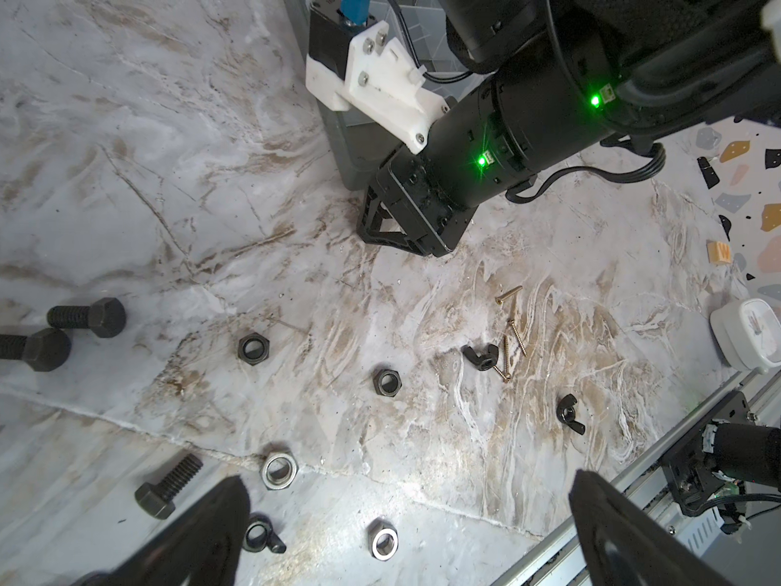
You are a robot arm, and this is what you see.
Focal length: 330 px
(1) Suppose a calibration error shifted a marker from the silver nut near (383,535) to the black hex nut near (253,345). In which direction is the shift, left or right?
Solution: Left.
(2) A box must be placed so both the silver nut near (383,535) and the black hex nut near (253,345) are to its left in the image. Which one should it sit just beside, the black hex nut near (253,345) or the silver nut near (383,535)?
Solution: The silver nut.
